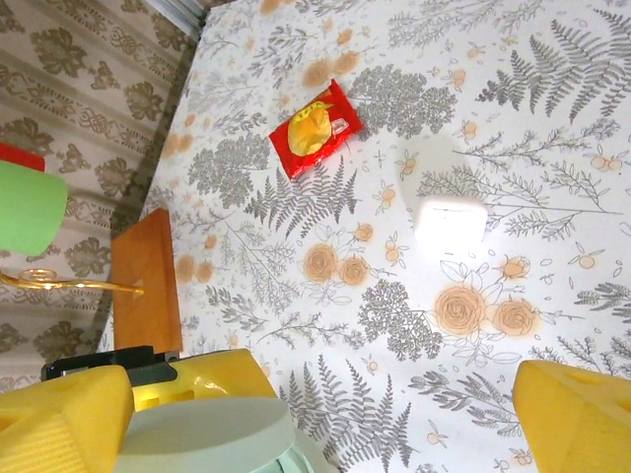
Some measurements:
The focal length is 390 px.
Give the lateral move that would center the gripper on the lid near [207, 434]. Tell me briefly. Best guess: 2.8 cm to the left.
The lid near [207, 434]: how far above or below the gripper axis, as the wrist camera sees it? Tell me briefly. Just 0.9 cm down.
